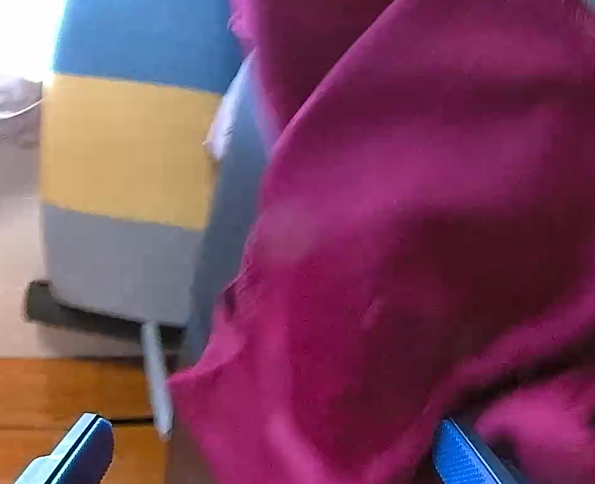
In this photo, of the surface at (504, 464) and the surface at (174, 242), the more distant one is the surface at (174, 242).
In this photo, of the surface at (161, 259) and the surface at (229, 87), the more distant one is the surface at (161, 259).
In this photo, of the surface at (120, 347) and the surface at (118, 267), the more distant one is the surface at (120, 347).
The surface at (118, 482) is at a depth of 105.0 cm.
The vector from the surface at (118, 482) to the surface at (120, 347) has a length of 62.9 cm.
